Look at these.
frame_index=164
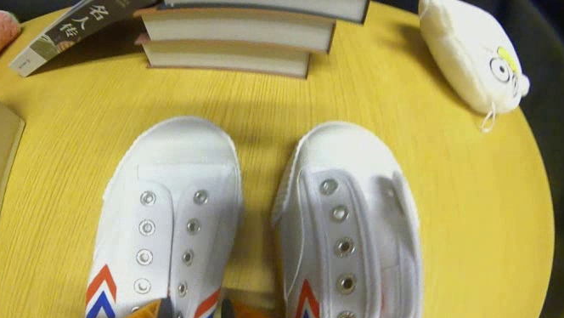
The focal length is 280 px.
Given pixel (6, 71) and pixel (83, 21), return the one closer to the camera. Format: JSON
{"answer": "pixel (83, 21)"}
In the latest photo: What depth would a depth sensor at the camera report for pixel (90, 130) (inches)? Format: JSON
{"answer_in": 8.8}
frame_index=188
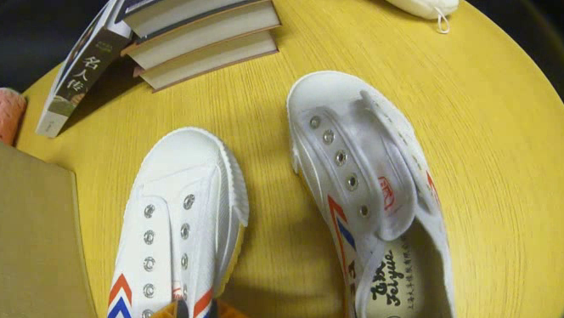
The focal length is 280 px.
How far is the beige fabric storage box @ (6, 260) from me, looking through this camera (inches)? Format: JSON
{"answer_in": 5.3}
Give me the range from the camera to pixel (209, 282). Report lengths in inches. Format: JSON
{"answer_in": 4.5}
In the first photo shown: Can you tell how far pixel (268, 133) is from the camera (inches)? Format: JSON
{"answer_in": 9.2}
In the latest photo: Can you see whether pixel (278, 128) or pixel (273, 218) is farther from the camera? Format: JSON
{"answer": "pixel (278, 128)"}
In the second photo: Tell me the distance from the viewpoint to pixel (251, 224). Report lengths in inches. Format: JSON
{"answer_in": 8.8}
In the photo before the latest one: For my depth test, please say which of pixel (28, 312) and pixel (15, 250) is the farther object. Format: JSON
{"answer": "pixel (15, 250)"}
